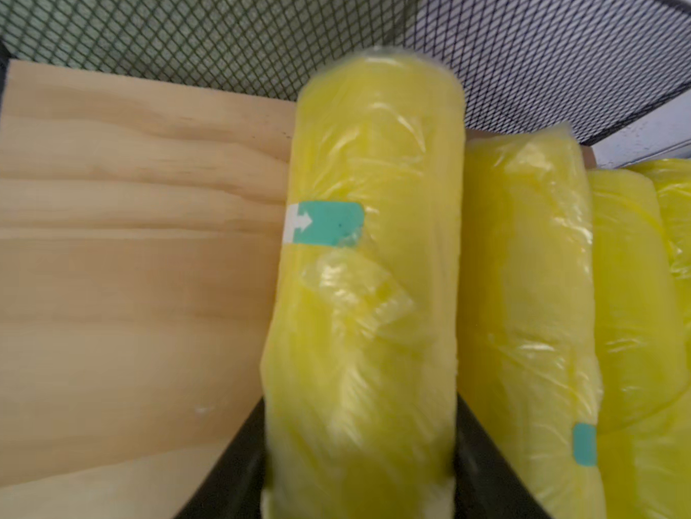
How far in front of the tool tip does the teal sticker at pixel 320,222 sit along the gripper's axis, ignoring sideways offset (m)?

0.009

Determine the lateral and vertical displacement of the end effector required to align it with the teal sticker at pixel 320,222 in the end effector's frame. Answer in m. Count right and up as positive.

[-0.010, 0.049]

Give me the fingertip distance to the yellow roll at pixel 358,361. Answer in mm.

33

